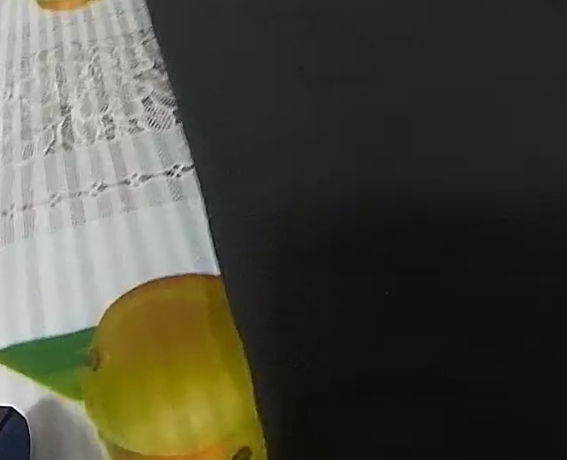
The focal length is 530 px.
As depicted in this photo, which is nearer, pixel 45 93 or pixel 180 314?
pixel 180 314

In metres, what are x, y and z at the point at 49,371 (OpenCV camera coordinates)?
(-0.059, 0.036, 0.122)

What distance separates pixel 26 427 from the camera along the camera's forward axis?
0.337 ft

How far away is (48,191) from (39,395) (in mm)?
71

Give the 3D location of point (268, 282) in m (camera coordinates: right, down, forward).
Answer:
(-0.003, 0.012, 0.117)

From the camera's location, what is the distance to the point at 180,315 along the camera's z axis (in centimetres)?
13.7

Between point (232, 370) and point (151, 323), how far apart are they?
2.5 cm

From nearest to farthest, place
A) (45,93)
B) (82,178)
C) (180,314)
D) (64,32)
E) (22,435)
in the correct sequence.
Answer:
(22,435) → (180,314) → (82,178) → (45,93) → (64,32)

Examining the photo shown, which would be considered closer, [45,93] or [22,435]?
[22,435]

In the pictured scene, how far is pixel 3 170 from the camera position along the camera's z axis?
16.5 cm

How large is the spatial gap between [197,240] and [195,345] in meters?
0.034

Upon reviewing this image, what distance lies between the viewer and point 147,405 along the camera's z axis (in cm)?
11.9

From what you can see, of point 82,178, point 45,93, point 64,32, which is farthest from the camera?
point 64,32

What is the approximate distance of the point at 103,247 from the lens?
148mm

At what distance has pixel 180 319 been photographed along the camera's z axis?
5.34 inches

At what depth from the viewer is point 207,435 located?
0.116 metres

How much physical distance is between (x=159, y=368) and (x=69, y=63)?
0.481 ft

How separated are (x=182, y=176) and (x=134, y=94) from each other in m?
0.050

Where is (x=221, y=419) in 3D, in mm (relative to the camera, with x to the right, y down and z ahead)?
(-14, 45, 119)

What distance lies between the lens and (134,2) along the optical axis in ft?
0.801

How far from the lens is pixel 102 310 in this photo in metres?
0.135

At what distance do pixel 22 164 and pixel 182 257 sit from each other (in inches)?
2.81
